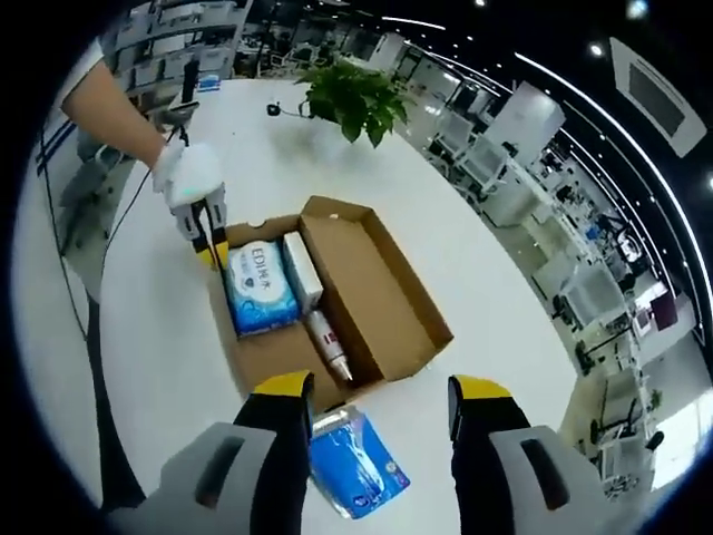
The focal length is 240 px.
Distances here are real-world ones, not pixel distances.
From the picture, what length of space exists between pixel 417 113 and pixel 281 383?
18.861 feet

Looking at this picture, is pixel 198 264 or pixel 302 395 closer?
pixel 302 395

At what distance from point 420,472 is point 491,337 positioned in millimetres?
370

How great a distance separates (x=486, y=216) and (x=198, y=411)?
324.2 centimetres

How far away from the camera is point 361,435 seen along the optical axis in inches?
9.39

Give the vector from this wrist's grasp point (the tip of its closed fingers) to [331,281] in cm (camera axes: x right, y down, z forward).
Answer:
(-7.3, -4.3, 20.1)

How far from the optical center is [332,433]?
23.0 cm

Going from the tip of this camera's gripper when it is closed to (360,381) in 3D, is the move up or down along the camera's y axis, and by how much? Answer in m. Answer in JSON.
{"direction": "down", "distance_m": 0.104}

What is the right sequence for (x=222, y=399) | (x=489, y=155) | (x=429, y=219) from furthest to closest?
1. (x=489, y=155)
2. (x=429, y=219)
3. (x=222, y=399)

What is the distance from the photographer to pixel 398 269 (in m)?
0.437

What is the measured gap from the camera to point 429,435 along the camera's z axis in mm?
331

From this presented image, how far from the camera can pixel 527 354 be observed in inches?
21.65

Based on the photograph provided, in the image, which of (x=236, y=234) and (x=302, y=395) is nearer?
(x=302, y=395)

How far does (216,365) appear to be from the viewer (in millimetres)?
269

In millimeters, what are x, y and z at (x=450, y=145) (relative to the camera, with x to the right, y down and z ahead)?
(1004, -1689, 2693)

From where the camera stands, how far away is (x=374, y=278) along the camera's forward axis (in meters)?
0.399

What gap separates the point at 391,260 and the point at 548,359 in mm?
642

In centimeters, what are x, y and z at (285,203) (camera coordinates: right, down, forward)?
(-20.7, -16.0, 50.2)

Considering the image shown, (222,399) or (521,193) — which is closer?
(222,399)

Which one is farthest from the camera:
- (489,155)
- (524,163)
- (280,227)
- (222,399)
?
(524,163)

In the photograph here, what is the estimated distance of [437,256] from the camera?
612 millimetres

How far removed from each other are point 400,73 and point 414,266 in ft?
23.029

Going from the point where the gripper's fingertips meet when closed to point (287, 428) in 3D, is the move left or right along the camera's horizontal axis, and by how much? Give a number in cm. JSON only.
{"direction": "left", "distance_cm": 4.0}

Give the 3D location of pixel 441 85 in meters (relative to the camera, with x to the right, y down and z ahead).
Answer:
(1.727, -4.856, 4.495)

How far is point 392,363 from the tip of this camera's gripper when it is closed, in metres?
0.186

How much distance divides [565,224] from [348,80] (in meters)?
3.105

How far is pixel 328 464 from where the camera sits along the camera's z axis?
20.1 cm
